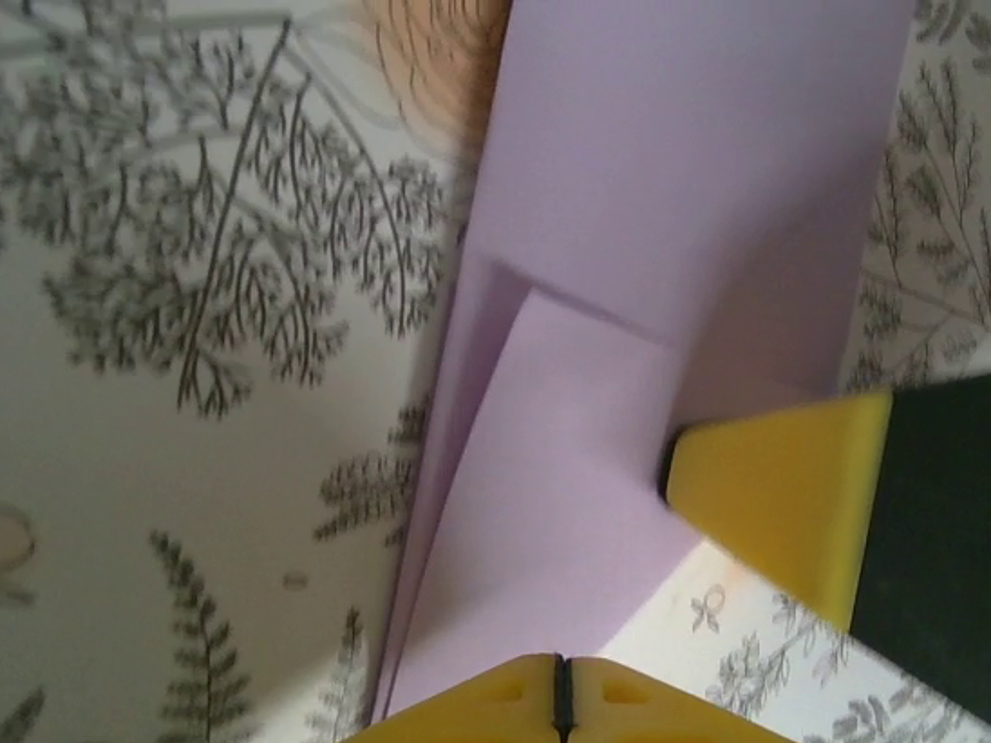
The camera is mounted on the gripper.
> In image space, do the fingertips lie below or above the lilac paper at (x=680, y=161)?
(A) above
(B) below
B
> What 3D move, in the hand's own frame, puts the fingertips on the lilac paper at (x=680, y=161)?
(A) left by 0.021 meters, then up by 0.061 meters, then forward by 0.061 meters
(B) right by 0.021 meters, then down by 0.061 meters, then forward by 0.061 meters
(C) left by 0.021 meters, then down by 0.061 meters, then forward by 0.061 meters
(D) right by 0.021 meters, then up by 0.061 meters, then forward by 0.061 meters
D
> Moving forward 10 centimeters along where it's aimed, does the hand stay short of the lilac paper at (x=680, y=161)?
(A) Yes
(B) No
B
